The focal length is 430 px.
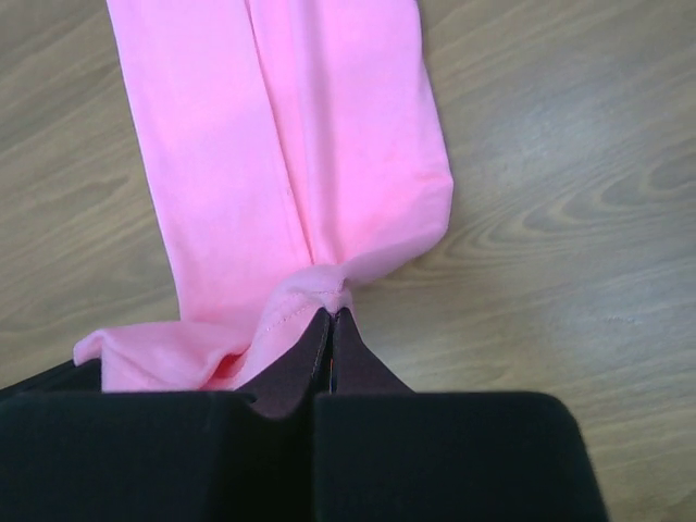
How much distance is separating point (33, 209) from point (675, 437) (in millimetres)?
469

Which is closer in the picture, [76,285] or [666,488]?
[666,488]

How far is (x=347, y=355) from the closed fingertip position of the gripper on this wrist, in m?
0.048

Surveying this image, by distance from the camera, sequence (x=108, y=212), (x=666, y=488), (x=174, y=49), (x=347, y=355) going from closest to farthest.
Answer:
1. (x=347, y=355)
2. (x=666, y=488)
3. (x=174, y=49)
4. (x=108, y=212)

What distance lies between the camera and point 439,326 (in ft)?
0.847

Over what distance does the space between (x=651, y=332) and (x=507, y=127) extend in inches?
5.33

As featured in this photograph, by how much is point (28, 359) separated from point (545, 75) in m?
0.441

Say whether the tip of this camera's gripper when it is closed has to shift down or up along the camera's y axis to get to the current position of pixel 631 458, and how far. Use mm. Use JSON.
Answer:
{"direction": "down", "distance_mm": 89}

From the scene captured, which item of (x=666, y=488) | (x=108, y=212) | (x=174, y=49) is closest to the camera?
(x=666, y=488)

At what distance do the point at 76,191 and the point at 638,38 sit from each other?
38.3cm

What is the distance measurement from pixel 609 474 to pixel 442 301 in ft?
0.439

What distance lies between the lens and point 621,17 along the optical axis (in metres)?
0.218

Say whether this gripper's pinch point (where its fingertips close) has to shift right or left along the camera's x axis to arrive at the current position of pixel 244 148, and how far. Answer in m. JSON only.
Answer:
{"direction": "left", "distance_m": 0.064}

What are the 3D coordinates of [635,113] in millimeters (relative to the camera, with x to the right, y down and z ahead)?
(148, -78, 220)

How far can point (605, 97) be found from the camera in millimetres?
223

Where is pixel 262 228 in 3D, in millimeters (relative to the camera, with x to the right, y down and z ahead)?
(-58, -23, 281)

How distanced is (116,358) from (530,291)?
22.2 cm

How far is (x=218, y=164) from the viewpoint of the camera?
28.6 centimetres

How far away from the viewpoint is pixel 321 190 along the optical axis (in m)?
0.263

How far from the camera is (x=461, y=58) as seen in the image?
24.2 centimetres

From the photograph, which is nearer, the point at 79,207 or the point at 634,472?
the point at 634,472

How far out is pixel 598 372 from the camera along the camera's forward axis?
0.772ft

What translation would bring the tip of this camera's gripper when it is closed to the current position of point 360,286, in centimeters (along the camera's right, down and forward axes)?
(1.2, -0.5, 12.0)

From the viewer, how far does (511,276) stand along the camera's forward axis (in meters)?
0.244

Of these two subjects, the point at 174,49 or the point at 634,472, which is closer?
the point at 634,472

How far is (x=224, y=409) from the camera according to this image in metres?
0.036

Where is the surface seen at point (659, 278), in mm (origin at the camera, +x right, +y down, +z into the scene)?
(163, 8, 223)
